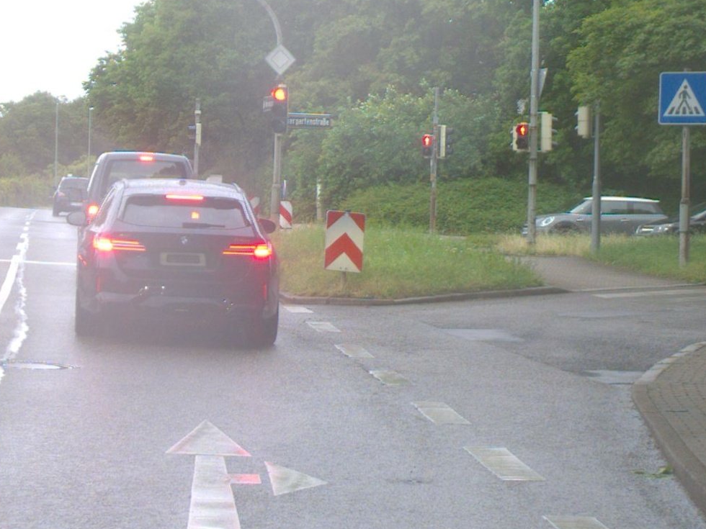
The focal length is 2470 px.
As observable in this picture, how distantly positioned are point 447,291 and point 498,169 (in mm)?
41918

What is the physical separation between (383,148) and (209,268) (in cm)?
5313

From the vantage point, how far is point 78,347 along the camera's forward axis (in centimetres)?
2192

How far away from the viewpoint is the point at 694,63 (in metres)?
41.9

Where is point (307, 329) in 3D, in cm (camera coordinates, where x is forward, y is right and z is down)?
(2548, -46, 67)

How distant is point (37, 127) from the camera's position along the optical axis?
2194 centimetres

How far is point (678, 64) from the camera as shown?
43388 mm

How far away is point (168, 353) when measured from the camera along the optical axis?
71.5ft

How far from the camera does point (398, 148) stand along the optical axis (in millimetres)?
75130

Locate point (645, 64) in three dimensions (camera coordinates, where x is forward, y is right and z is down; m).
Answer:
(42.18, 4.98, -3.39)

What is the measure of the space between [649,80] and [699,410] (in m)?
26.8

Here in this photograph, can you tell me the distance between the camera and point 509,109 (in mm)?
74498

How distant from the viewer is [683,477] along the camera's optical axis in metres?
13.8

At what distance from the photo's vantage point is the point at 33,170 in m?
22.1

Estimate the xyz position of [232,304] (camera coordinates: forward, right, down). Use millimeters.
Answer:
(22313, -1092, 360)
